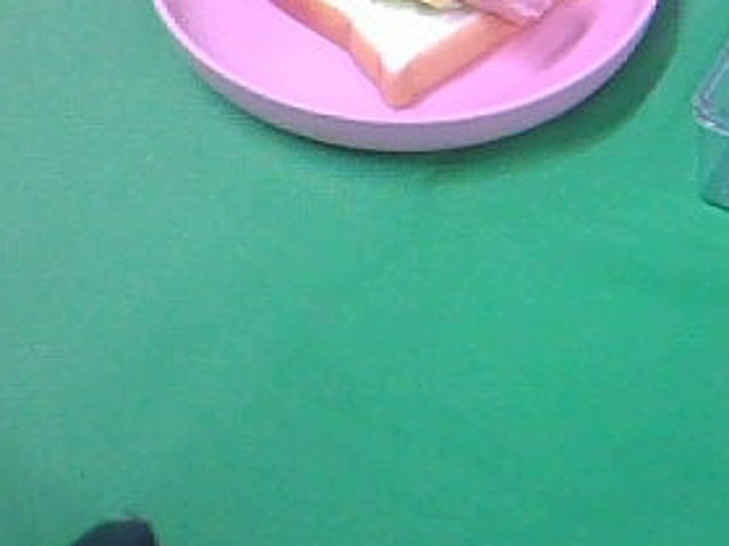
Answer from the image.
How long would a straight line from the spot at pixel column 199, row 64 to the plate at column 223, row 30 be in centimetres? Format: JSON -> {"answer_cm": 4.6}
Do you think the plate at column 223, row 30 or the spot at pixel column 453, row 320 is closer to the camera? Format: JSON -> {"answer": "spot at pixel column 453, row 320"}
Is it the case that the spot at pixel column 395, row 79 lies farther from the camera than the spot at pixel column 685, row 450? Format: JSON -> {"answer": true}
Could you check if the spot at pixel column 664, row 382 is closer to the camera than 80cm? Format: JSON -> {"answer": true}
Say the depth of the spot at pixel column 505, row 257. Report lengths in centimetres. Format: JSON -> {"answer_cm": 44.8}
Can you tell how far the spot at pixel column 199, row 64 is from the camera in centimetres? Format: JSON -> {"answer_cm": 47.9}
